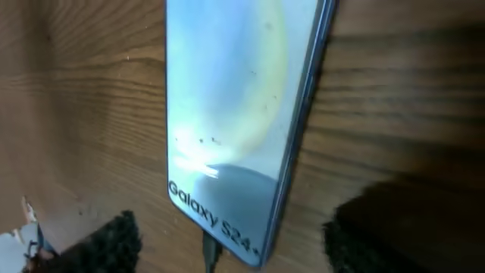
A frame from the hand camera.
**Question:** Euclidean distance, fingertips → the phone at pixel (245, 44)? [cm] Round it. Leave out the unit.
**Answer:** 7

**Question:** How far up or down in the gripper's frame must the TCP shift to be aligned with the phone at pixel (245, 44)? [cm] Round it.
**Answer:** up: 6

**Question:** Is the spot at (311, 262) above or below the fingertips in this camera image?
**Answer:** below

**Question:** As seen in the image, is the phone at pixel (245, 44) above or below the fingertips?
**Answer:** above

